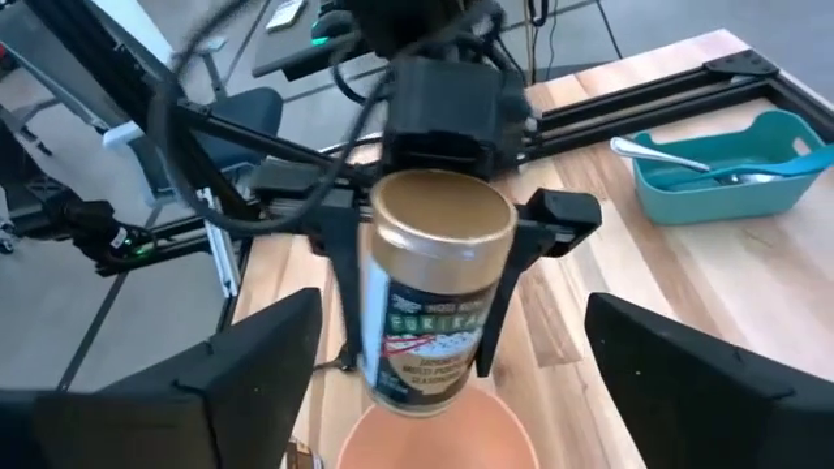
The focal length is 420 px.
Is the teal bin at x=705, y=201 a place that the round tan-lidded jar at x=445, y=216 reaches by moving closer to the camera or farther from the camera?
farther

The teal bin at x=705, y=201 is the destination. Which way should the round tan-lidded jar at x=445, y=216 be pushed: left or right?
right

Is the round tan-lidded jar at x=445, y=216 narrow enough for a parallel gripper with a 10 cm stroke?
Yes

